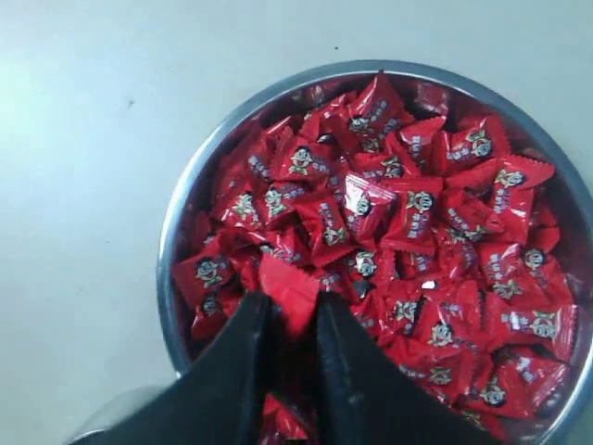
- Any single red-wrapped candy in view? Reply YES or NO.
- YES.
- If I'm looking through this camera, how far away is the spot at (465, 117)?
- 26.6 cm.
